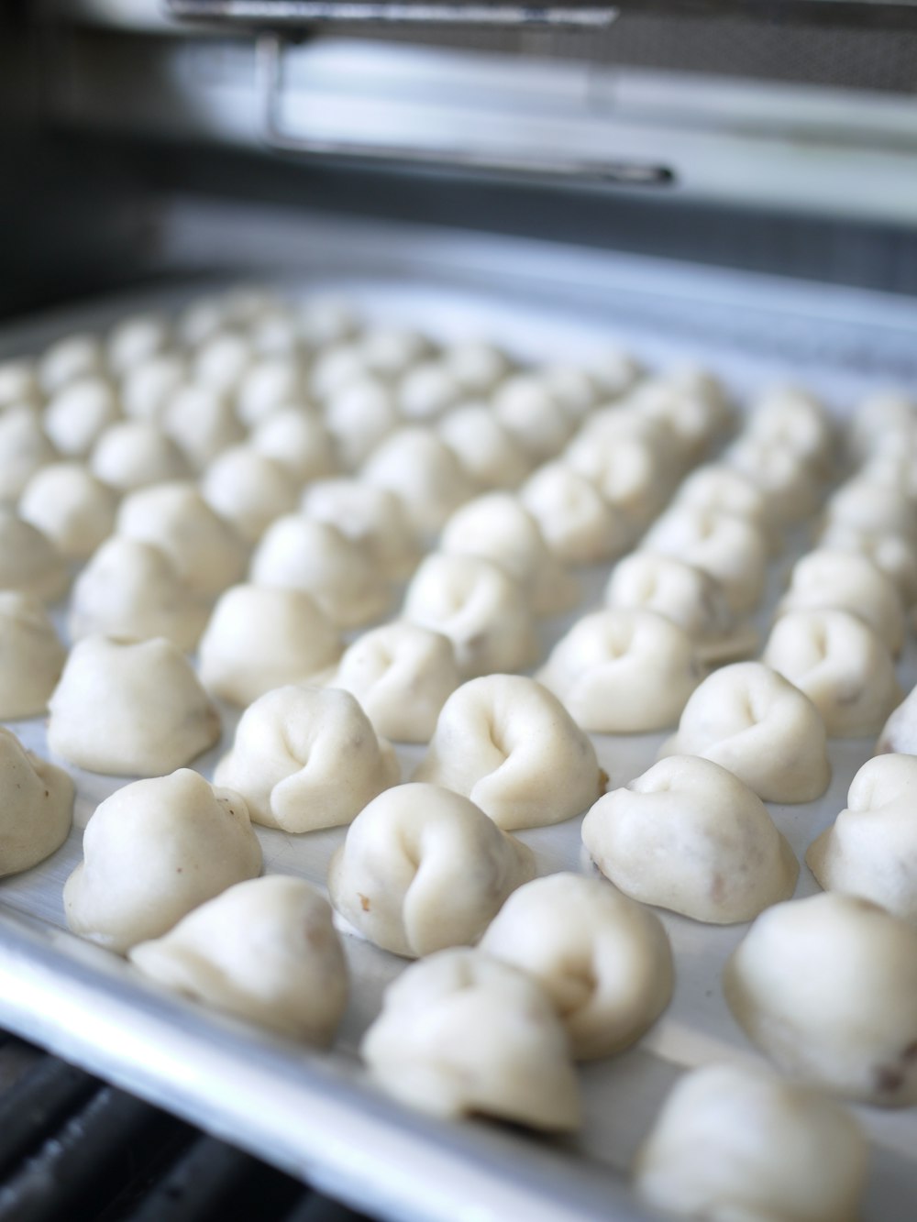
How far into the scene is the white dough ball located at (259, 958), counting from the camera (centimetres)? 27.0
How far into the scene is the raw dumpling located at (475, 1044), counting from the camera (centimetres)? 25.3
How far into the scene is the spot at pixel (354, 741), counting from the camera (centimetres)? 33.2
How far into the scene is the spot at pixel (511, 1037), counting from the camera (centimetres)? 25.5
